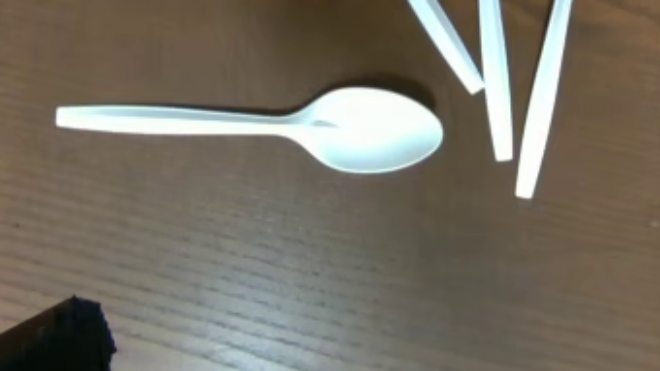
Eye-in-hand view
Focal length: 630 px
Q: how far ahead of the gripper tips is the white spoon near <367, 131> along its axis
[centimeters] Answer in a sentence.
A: The forward distance from the fingertips along the tool axis to the white spoon near <367, 131> is 17.7 cm.
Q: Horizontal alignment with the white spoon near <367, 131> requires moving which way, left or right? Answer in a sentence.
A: To bring the tool in line with the white spoon near <367, 131>, nudge it left.
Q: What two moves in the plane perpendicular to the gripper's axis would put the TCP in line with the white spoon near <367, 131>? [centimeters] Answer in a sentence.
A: Aligning the claw with the white spoon near <367, 131> in the end effector's frame takes 1.3 cm to the left and 5.9 cm down.
